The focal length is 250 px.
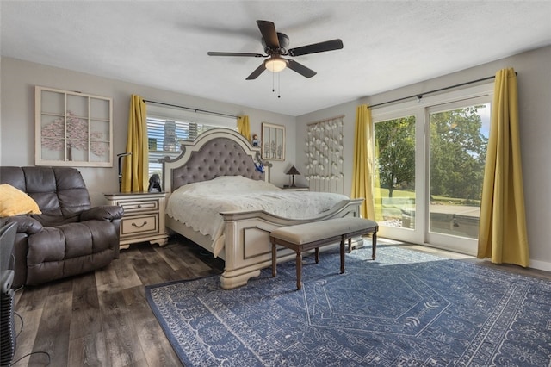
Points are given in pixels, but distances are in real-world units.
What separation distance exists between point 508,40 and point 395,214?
2609mm

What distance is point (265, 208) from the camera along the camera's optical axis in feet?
8.54

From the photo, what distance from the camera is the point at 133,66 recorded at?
319 cm

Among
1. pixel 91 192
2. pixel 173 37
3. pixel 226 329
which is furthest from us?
pixel 91 192

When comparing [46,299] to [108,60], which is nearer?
[46,299]

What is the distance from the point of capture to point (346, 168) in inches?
188

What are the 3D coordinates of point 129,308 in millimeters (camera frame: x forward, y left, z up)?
(1928, 1144, -982)

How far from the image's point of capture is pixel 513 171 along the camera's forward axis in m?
2.85

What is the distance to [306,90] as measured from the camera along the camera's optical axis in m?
4.05

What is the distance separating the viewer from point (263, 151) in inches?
209

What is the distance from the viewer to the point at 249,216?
2383mm

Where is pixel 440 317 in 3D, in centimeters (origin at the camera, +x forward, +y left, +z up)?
(183, -123, -100)

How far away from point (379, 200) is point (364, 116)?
1.50 meters

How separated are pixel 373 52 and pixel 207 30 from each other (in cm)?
183

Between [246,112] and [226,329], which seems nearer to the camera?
[226,329]

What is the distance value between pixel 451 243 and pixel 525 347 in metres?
2.25

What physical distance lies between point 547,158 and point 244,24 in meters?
3.55

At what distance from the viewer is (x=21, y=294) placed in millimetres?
2129

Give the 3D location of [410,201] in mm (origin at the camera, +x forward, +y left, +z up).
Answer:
(3980, -2182, -286)

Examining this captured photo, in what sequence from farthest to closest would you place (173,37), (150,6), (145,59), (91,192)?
(91,192) > (145,59) > (173,37) > (150,6)

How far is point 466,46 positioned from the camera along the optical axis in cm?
270

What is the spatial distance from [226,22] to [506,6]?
2378 millimetres
